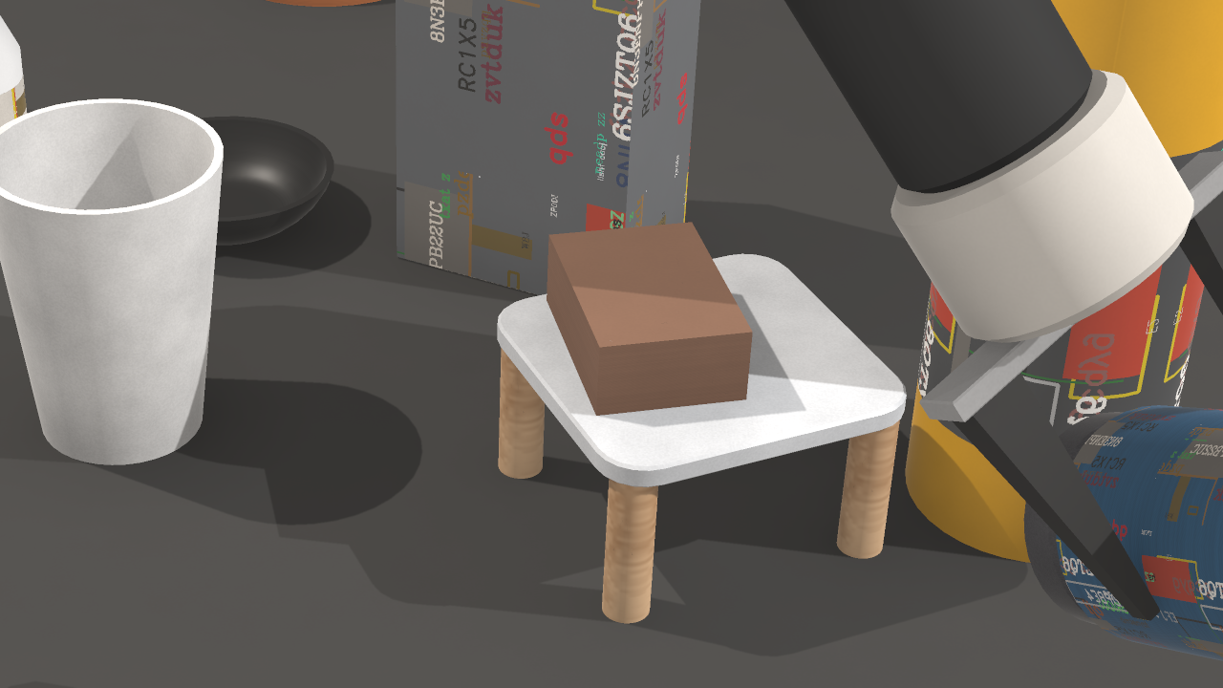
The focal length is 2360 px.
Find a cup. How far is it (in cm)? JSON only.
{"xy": [112, 270], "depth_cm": 76.6}
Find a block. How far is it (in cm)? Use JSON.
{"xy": [647, 318], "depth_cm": 74.9}
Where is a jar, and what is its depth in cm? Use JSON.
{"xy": [1153, 522], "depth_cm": 58.0}
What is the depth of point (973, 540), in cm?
80.0
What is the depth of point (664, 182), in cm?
92.2
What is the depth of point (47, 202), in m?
0.820
